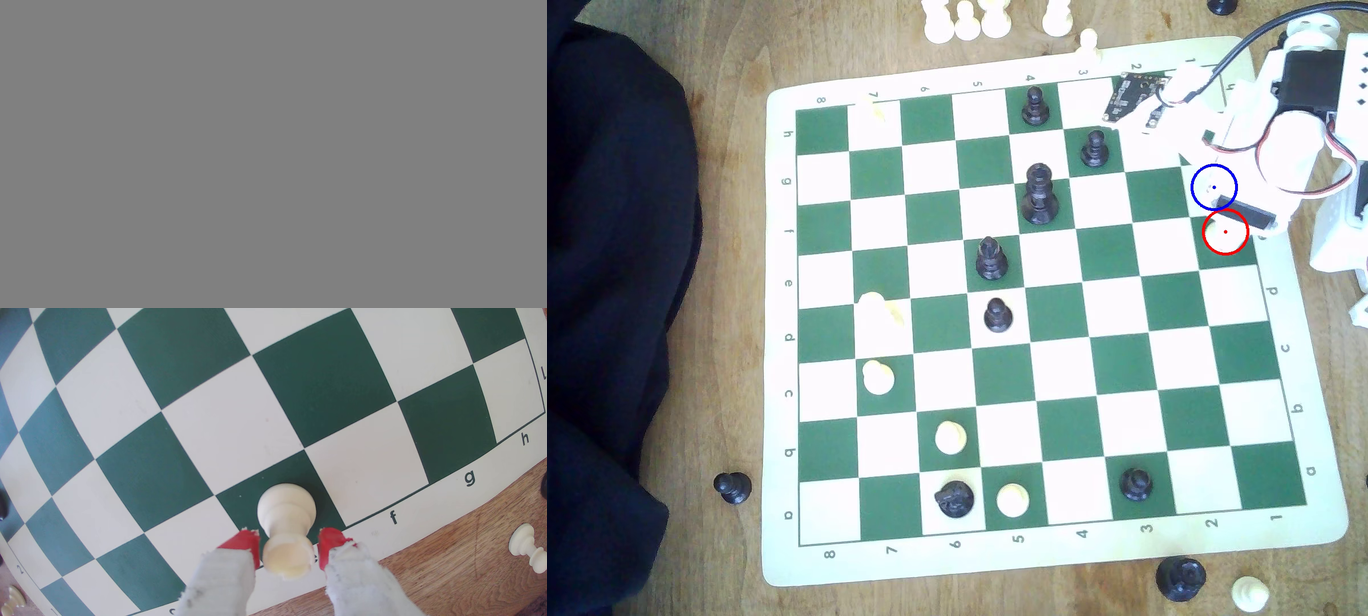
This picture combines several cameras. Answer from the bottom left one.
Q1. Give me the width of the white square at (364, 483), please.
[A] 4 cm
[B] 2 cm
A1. A

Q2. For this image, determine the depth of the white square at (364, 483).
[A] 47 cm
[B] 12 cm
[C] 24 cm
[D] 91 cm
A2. B

